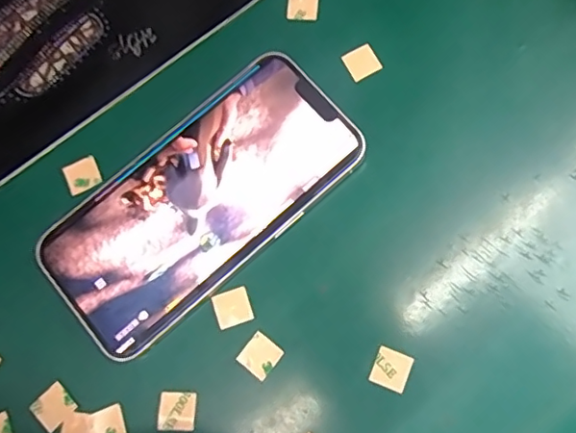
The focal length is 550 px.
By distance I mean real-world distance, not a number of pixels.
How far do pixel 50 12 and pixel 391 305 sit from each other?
21.0 centimetres

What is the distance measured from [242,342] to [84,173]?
0.366ft

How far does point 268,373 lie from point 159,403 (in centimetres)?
4.8

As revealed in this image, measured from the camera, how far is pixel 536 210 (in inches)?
9.32

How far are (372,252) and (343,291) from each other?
0.070 ft

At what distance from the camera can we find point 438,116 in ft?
0.836

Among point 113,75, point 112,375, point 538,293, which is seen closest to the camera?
point 538,293

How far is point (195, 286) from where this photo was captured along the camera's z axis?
25.0cm

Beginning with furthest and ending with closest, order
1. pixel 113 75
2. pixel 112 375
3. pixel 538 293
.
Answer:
pixel 113 75
pixel 112 375
pixel 538 293

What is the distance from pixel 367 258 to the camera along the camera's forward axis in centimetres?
24.5

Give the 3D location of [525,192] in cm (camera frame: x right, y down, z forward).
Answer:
(10.9, -1.1, 23.9)

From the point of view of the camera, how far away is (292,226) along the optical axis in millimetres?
249

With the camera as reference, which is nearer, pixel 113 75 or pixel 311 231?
pixel 311 231

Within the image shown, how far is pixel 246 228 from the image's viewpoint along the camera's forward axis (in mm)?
250

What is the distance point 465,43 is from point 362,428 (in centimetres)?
18.6

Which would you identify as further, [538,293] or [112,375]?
[112,375]

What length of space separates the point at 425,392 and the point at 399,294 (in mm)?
42

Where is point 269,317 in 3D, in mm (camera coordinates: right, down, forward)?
(-7, 44, 248)

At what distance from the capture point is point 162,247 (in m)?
0.255

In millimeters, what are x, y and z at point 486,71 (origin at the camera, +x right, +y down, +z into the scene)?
(98, -71, 258)

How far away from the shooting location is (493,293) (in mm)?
234

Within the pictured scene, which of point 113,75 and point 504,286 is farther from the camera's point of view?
point 113,75

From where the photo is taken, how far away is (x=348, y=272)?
0.805 ft
